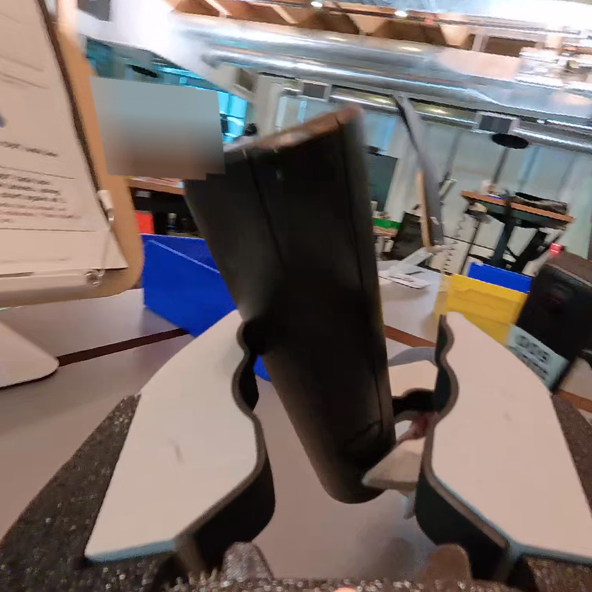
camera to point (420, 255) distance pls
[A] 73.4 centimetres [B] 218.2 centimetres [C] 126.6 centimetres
[C]
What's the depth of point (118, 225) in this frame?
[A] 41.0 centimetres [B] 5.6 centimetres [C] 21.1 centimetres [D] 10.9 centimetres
[A]
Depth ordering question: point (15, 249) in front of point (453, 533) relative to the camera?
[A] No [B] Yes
[A]
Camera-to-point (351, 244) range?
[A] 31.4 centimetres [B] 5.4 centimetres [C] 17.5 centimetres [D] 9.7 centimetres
[D]
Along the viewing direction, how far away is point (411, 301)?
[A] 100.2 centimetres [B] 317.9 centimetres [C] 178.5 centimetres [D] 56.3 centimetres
[A]
